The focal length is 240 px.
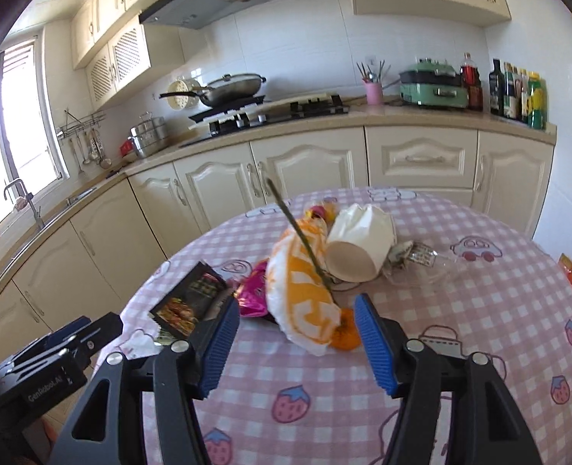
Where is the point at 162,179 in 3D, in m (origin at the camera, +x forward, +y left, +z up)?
(1.046, 0.614, 0.267)

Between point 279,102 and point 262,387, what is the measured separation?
37.48 inches

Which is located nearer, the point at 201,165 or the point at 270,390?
the point at 270,390

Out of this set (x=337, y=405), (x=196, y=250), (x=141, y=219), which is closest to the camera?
(x=337, y=405)

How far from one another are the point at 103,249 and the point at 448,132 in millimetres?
1581

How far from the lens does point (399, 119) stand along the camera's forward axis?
24.61 inches

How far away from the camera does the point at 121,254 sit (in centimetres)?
108.4

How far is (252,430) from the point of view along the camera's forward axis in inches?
4.87

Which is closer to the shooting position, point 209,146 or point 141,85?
point 209,146

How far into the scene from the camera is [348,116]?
693 millimetres

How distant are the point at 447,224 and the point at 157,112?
1912 millimetres

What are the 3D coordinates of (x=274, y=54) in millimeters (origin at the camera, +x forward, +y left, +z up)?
(1057, 77, 1002)

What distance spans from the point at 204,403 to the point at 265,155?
0.809 m

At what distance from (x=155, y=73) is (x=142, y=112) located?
1.549 ft

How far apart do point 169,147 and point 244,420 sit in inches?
59.26

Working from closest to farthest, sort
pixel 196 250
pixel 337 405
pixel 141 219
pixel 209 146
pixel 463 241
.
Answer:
pixel 337 405 < pixel 463 241 < pixel 196 250 < pixel 209 146 < pixel 141 219

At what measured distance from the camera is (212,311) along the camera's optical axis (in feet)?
0.763

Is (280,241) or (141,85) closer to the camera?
(280,241)

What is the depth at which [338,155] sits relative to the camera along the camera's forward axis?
30.07 inches

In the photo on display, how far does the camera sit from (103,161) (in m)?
1.355

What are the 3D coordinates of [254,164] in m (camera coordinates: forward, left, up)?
(0.871, 0.119, 0.257)

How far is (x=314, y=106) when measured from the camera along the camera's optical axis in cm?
96.0

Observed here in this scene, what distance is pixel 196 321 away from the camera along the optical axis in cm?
21.8
